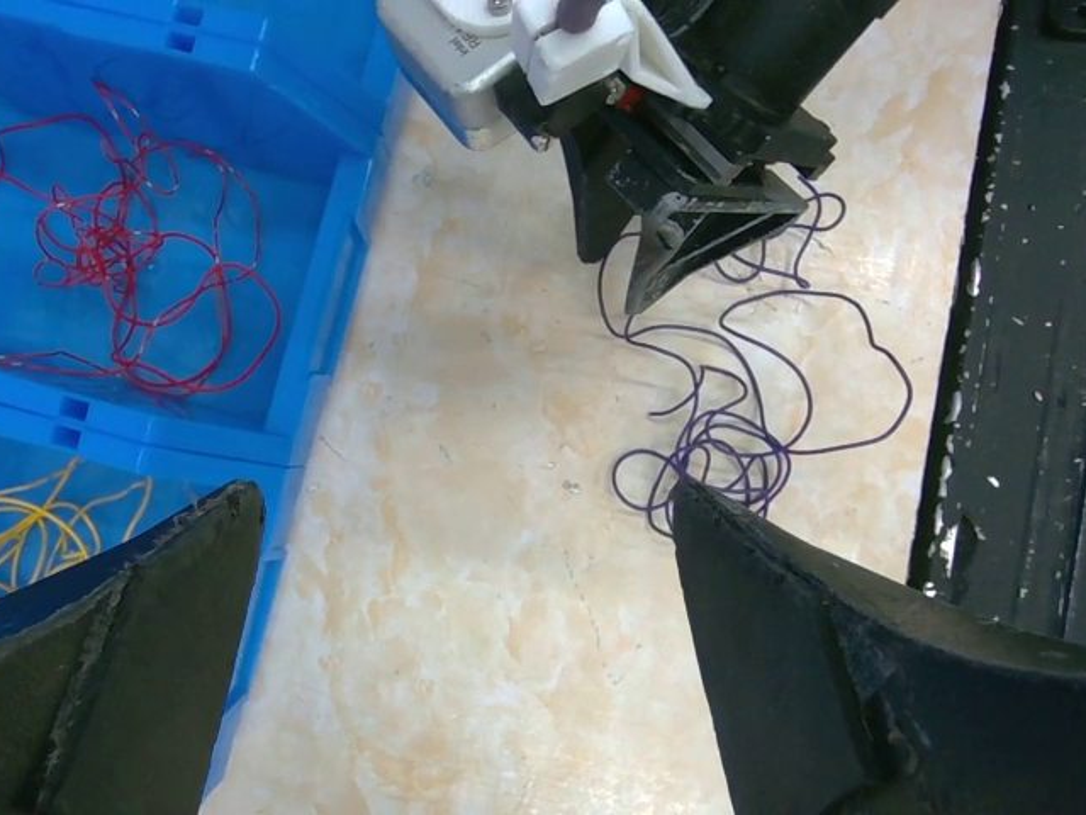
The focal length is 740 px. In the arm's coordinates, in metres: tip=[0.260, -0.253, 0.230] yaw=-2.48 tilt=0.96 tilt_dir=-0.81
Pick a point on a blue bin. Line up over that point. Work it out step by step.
Blue bin: pixel (260, 77)
Where the gripper would land: (526, 483)
Error right in the picture ≈ -0.091 m
Error up in the picture ≈ 0.151 m
Picture right, in the arm's axes = (cos(yaw), sin(yaw)) = (cos(-2.48), sin(-2.48)) = (-0.789, -0.614)
Picture up, in the arm's axes = (-sin(yaw), cos(yaw)) = (0.614, -0.789)
Move = error right · picture right + error up · picture up = -0.091 · (-0.789, -0.614) + 0.151 · (0.614, -0.789) = (0.165, -0.063) m
New position = tip + move = (0.260, -0.253) + (0.165, -0.063) = (0.425, -0.316) m
Length of the move = √(0.165² + (-0.063)²) = 0.177 m
Lined up before moving (within 0.02 m)? 0.177 ≥ 0.02, so no
